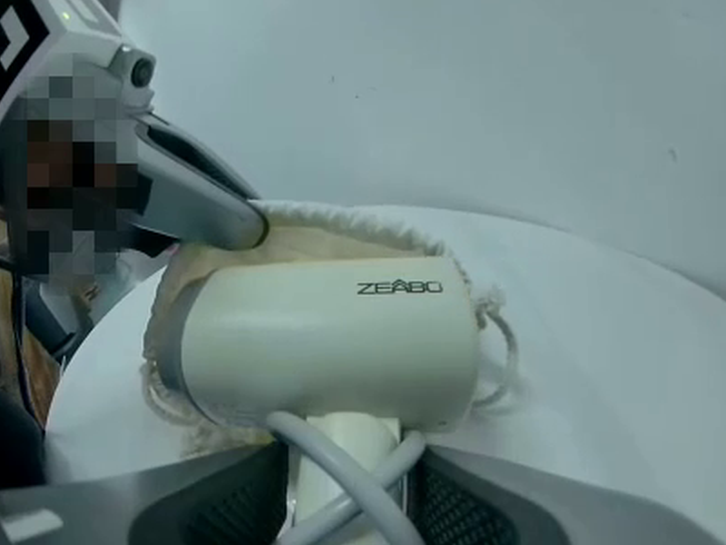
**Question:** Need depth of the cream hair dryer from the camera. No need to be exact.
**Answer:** approx. 9 cm

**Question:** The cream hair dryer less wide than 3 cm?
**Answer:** no

